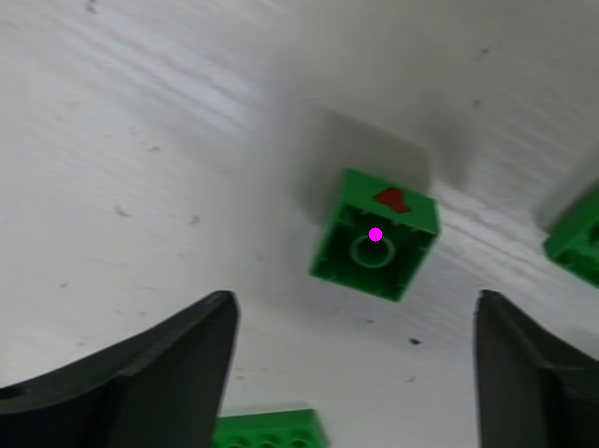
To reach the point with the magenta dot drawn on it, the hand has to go right.
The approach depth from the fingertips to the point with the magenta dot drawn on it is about 0.018 m.
